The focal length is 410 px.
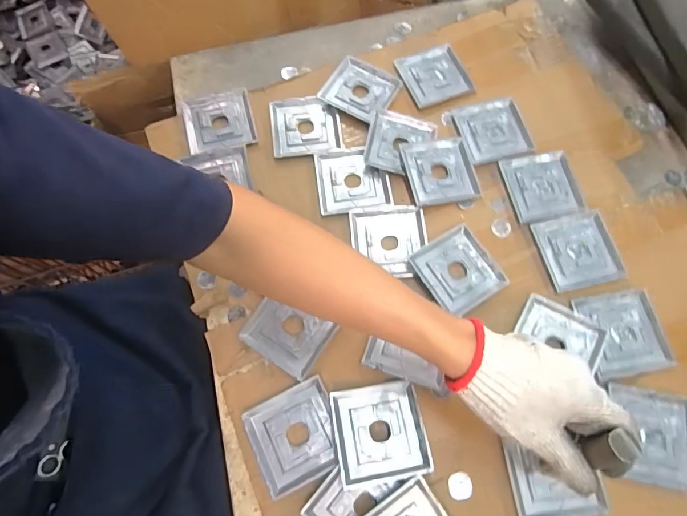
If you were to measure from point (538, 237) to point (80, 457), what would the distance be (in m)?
0.556

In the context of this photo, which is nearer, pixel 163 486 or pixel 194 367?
pixel 163 486

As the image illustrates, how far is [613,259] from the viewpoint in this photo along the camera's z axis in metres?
0.480

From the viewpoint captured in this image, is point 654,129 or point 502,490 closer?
point 502,490

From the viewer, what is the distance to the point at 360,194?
522mm

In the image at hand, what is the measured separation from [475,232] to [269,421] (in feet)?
1.052

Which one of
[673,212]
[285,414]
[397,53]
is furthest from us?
[397,53]

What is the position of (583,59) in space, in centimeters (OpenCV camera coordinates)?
(35.2, -29.1, 59.2)

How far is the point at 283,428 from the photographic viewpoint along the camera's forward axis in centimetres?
42.8

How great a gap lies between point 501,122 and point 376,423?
0.415 m

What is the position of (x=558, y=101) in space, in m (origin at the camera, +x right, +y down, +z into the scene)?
(0.298, -0.216, 0.560)

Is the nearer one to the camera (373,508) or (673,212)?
(373,508)

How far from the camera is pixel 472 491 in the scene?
0.403 m

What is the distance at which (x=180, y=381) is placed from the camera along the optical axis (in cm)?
48.6

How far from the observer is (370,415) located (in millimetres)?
420

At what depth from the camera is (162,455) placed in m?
0.454

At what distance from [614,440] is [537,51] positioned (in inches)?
20.95

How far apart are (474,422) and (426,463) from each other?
6.9cm

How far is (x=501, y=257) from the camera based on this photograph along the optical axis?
490mm

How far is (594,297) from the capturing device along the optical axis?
1.513 feet

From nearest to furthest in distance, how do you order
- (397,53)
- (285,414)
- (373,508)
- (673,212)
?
(373,508)
(285,414)
(673,212)
(397,53)

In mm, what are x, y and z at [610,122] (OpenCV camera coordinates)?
(365, -185, 549)

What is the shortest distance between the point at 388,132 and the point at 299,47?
0.200 metres
